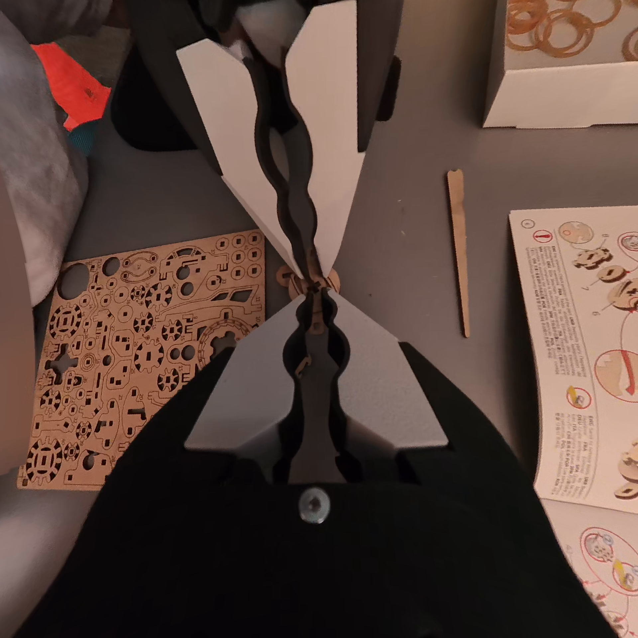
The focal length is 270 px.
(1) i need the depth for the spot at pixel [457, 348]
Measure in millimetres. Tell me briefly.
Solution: Roughly 146mm from the viewpoint.
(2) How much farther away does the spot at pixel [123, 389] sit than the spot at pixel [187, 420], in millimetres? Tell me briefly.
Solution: Close to 112mm.
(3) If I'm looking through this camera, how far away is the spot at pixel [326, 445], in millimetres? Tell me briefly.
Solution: 149mm from the camera.
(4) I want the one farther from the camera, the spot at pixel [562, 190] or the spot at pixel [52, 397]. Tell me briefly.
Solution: The spot at pixel [52, 397] is the farther one.
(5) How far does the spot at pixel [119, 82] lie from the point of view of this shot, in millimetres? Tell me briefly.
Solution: It's roughly 236mm from the lens.
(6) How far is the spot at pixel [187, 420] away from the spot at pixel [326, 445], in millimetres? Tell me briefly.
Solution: Approximately 98mm.
